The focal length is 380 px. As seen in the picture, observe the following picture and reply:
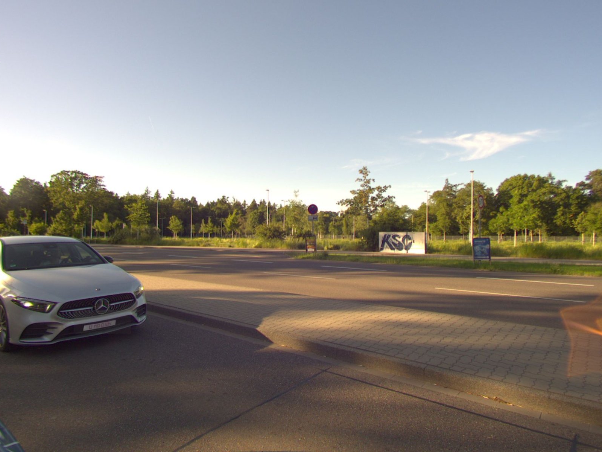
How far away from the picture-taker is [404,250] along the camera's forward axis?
25.7 metres

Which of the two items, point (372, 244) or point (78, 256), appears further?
point (372, 244)

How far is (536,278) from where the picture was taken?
12.2 metres

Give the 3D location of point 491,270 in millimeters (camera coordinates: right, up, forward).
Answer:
(7434, -1692, 15166)

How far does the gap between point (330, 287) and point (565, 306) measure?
484cm

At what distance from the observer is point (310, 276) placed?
12.4m

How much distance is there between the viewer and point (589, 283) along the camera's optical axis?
36.0 feet

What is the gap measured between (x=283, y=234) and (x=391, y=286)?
24.9m

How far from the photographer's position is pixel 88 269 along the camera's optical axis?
19.3ft

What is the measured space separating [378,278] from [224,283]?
187 inches

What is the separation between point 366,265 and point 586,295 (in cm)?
925

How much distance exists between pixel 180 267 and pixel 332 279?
751cm

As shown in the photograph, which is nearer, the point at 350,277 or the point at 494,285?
the point at 494,285

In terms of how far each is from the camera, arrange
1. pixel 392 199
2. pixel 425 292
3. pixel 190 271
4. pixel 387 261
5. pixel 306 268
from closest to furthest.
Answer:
1. pixel 425 292
2. pixel 190 271
3. pixel 306 268
4. pixel 387 261
5. pixel 392 199

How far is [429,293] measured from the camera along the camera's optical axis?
8.80 metres

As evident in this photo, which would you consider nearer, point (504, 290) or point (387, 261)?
point (504, 290)

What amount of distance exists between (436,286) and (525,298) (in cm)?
210

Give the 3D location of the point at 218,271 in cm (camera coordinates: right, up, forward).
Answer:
(-315, -168, 1415)

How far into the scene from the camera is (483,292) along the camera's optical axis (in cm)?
910

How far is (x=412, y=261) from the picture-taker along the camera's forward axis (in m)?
18.7

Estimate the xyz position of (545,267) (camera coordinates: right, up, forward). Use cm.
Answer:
(939, -158, 1509)

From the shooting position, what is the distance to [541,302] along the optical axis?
7.80 metres

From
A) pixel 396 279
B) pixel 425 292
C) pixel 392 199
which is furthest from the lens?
pixel 392 199
